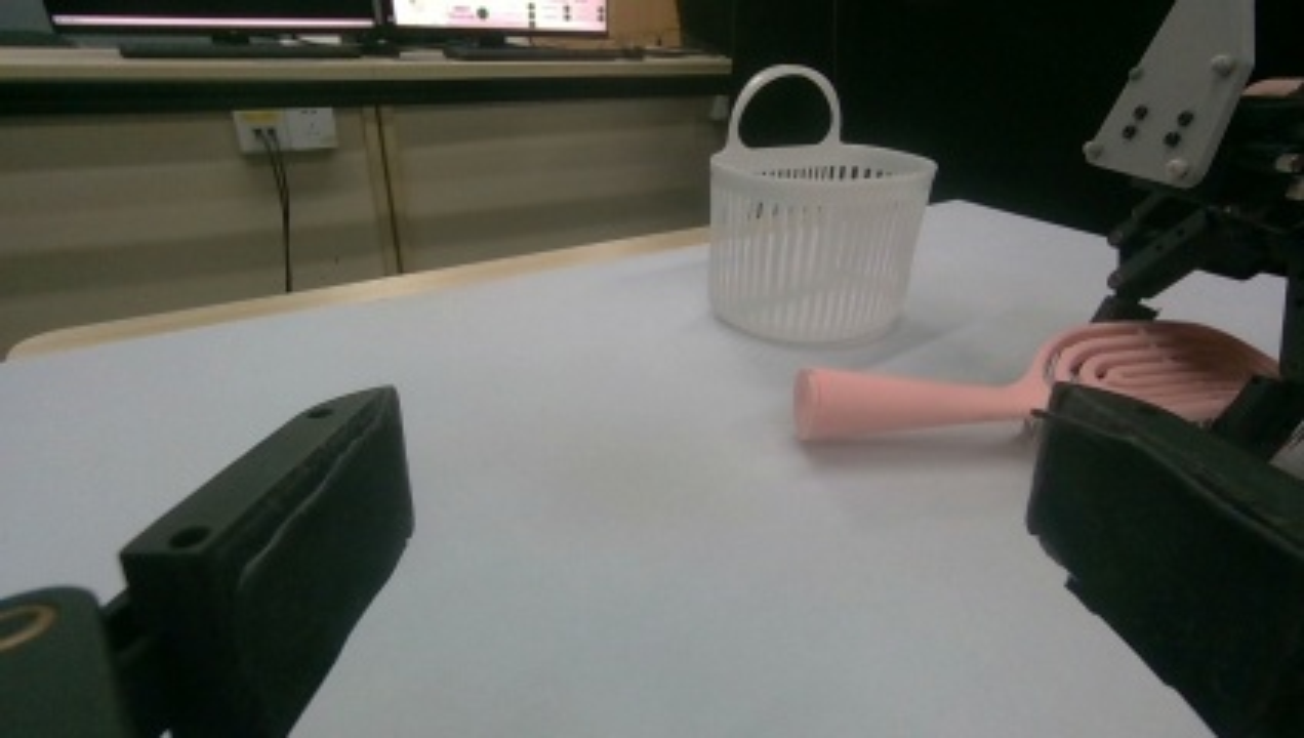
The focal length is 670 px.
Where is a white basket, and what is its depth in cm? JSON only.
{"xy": [816, 207], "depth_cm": 33.6}
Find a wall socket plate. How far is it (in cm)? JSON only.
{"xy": [299, 127], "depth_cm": 125.9}
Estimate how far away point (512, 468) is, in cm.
27.0
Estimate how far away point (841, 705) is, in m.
0.181
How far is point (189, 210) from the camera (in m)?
1.236
